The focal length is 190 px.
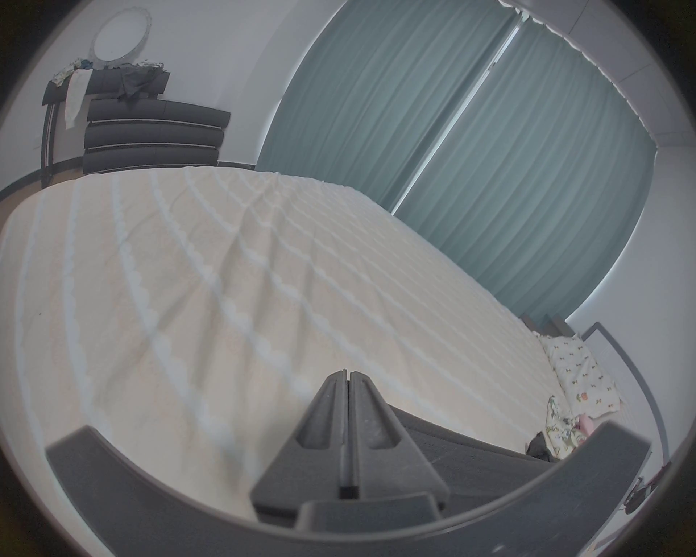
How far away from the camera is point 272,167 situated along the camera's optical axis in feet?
5.58

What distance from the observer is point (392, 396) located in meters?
0.19

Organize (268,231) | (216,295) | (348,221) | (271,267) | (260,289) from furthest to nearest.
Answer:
(348,221) > (268,231) > (271,267) > (260,289) > (216,295)

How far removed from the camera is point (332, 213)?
0.55 metres

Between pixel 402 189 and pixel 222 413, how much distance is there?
1519 mm

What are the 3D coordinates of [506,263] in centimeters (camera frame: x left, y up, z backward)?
(-120.9, 11.6, -116.2)

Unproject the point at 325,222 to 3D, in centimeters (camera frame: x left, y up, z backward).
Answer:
(5.8, 14.4, -46.5)

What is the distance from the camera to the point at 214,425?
9.3 centimetres

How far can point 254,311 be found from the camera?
0.18 metres

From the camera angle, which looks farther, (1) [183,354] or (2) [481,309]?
(2) [481,309]

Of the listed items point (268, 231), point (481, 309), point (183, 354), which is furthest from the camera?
point (481, 309)

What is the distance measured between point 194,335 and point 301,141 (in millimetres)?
1913

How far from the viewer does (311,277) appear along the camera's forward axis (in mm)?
271

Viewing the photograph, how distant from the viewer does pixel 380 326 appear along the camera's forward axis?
0.877ft

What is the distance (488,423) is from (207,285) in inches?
17.22

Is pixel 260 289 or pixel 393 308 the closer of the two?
pixel 260 289

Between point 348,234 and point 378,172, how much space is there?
3.736ft

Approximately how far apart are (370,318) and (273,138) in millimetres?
2129

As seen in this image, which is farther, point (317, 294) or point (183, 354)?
point (317, 294)

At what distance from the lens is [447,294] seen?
538 millimetres

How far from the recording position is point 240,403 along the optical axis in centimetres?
11.5

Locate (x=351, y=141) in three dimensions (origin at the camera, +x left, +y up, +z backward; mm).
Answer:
(-25, 1119, -1322)

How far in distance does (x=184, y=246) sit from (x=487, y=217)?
62.16 inches
